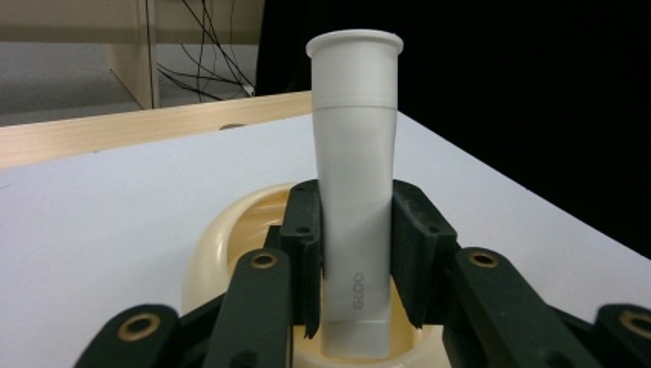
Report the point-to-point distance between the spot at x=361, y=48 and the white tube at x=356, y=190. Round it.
3 centimeters or so.

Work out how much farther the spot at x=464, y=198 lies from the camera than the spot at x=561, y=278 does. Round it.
The spot at x=464, y=198 sits 7 centimeters further back.

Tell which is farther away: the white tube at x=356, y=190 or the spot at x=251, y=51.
The spot at x=251, y=51 is the farther one.

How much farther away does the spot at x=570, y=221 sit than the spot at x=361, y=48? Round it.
Around 30 centimeters, I think.

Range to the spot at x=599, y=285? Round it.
About 30 centimeters.

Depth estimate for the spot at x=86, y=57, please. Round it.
Estimated at 199 centimeters.

